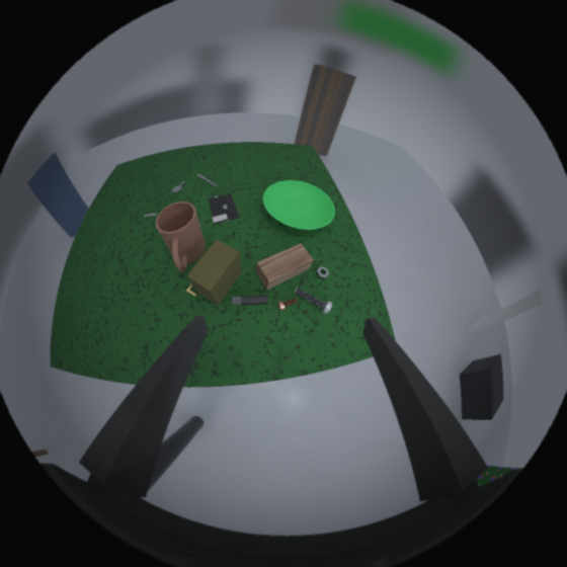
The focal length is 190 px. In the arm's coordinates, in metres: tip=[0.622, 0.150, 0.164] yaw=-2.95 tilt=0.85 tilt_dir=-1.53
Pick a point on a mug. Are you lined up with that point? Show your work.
Mug: at (184, 236)
Where the gripper would land, going straight down: (265, 348)
Gap right in the image: about -0.132 m
Gap up in the image: about 0.142 m
Image right, in the arm's axes = (cos(yaw), sin(yaw)) = (cos(-2.95), sin(-2.95)) = (-0.982, -0.190)
Image up, in the arm's axes = (-sin(yaw), cos(yaw)) = (0.190, -0.982)
Move = gap right * image right + gap up * image up = -0.132 * (-0.982, -0.190) + 0.142 * (0.190, -0.982) = (0.157, -0.114) m
Goal = tip + move = (0.622, 0.150) + (0.157, -0.114) = (0.779, 0.036) m
Length of the move = sqrt(0.157^2 + (-0.114)^2) = 0.194 m
Lined up (within 0.02 m)? 0.194 >= 0.02, so no
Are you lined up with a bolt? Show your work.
Bolt: at (286, 304)
Where the gripper would land, going straight down: (265, 348)
Gap right in the image: about 0.030 m
Gap up in the image: about 0.070 m
Image right, in the arm's axes = (cos(yaw), sin(yaw)) = (cos(-2.95), sin(-2.95)) = (-0.982, -0.190)
Image up, in the arm's axes = (-sin(yaw), cos(yaw)) = (0.190, -0.982)
Move = gap right * image right + gap up * image up = 0.030 * (-0.982, -0.190) + 0.070 * (0.190, -0.982) = (-0.016, -0.074) m
Goal = tip + move = (0.622, 0.150) + (-0.016, -0.074) = (0.606, 0.076) m
Length of the move = sqrt((-0.016)^2 + (-0.074)^2) = 0.076 m
Lined up (within 0.02 m)? 0.076 >= 0.02, so no
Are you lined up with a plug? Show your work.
Plug: at (250, 300)
Where the gripper would land, going straight down: (265, 348)
Gap right in the image: about -0.026 m
Gap up in the image: about 0.072 m
Image right, in the arm's axes = (cos(yaw), sin(yaw)) = (cos(-2.95), sin(-2.95)) = (-0.982, -0.190)
Image up, in the arm's axes = (-sin(yaw), cos(yaw)) = (0.190, -0.982)
Move = gap right * image right + gap up * image up = -0.026 * (-0.982, -0.190) + 0.072 * (0.190, -0.982) = (0.039, -0.066) m
Goal = tip + move = (0.622, 0.150) + (0.039, -0.066) = (0.661, 0.084) m
Length of the move = sqrt(0.039^2 + (-0.066)^2) = 0.077 m
Lined up (within 0.02 m)? 0.077 >= 0.02, so no
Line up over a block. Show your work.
Block: at (216, 271)
Where the gripper would land, going straight down: (265, 348)
Gap right in the image: about -0.074 m
Gap up in the image: about 0.091 m
Image right, in the arm's axes = (cos(yaw), sin(yaw)) = (cos(-2.95), sin(-2.95)) = (-0.982, -0.190)
Image up, in the arm's axes = (-sin(yaw), cos(yaw)) = (0.190, -0.982)
Move = gap right * image right + gap up * image up = -0.074 * (-0.982, -0.190) + 0.091 * (0.190, -0.982) = (0.090, -0.075) m
Goal = tip + move = (0.622, 0.150) + (0.090, -0.075) = (0.712, 0.075) m
Length of the move = sqrt(0.090^2 + (-0.075)^2) = 0.117 m
Lined up before moving (within 0.02 m)? 0.117 >= 0.02, so no
